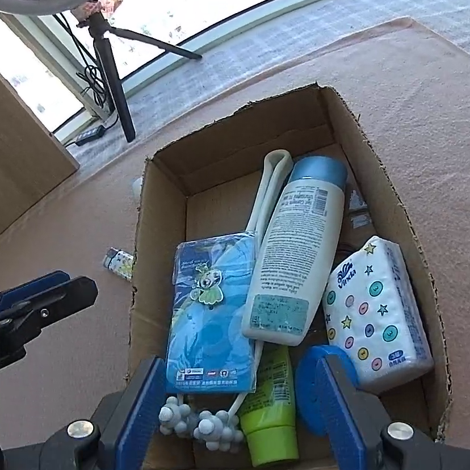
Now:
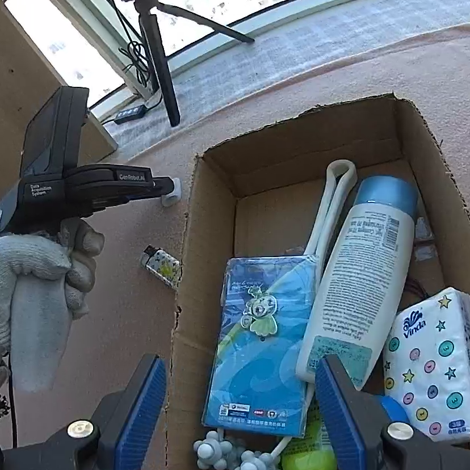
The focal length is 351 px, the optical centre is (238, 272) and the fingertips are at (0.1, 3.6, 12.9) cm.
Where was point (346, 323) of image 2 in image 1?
[282, 280]
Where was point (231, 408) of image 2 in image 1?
[186, 373]
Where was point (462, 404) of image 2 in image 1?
[398, 335]
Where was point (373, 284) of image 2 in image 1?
[304, 245]
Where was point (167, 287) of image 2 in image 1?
[127, 282]
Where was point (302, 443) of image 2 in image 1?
[257, 400]
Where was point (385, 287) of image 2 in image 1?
[316, 247]
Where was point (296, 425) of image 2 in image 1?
[247, 381]
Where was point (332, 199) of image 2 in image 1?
[269, 183]
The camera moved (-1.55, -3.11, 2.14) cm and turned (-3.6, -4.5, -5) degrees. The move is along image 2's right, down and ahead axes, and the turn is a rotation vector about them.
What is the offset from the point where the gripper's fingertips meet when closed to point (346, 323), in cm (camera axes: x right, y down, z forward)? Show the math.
Same point in image 1: (282, 280)
Lens distortion: small
With the camera's turn undone = (282, 280) rotated by (3.6, 4.5, 5) degrees = (310, 263)
Shift in y = 263 − 323 = -60 px
Pixels from centre = 263 − 272 = -9 px
Depth = (focal length × move down − pixels from centre × move ahead) ÷ shift = (351 × (-3.11) − (-9) × 2.14) ÷ (-60) = (-1091.61 − (-19.26)) ÷ (-60) = -1072.35 ÷ (-60) = 17.9 cm
Right of the camera ≈ 5.7 cm
Down from the camera ≈ 2.7 cm
From the fingertips = (right, down, depth) − fingertips = (5.7, 2.7, 17.9) − (0.1, 3.6, 12.9) = (5.6, -0.9, 5.0) cm
Between the fingers? no
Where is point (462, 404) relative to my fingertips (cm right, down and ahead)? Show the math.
Same point in image 1: (398, 335)
Lens distortion: too large to triangulate
Depth by eye ≈ 12.4 cm
Right of the camera ≈ 9.9 cm
Down from the camera ≈ 5.8 cm
From the fingertips = (right, down, depth) − fingertips = (9.9, 5.8, 12.4) − (0.1, 3.6, 12.9) = (9.8, 2.2, -0.5) cm
Between the fingers? no
